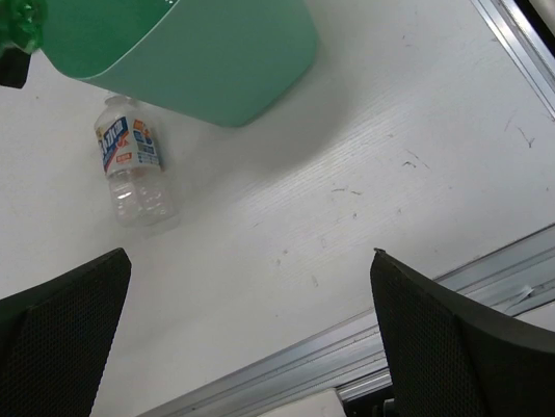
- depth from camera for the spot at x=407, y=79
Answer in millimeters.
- Somewhere near 476 mm.
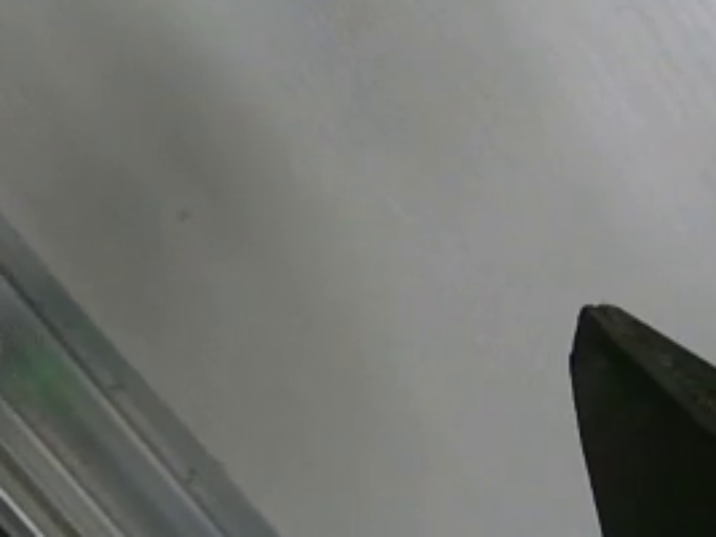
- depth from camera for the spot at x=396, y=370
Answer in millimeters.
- Somewhere near 334 mm.
